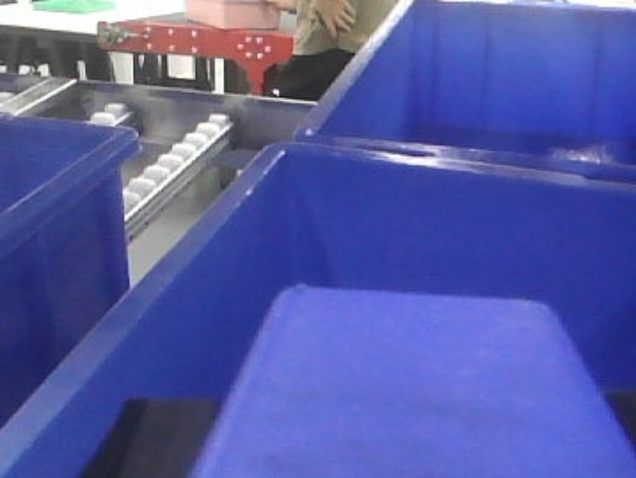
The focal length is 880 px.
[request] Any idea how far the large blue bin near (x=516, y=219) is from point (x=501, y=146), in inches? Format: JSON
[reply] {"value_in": 17.3}
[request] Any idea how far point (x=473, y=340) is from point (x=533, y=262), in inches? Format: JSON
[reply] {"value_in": 21.5}
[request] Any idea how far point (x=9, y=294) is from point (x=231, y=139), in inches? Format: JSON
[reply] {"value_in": 26.4}
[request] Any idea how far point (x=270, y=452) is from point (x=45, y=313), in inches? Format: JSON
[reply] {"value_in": 22.6}
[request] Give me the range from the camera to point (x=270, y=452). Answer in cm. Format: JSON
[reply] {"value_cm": 8.1}
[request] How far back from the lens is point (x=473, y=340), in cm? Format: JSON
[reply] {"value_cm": 10.5}
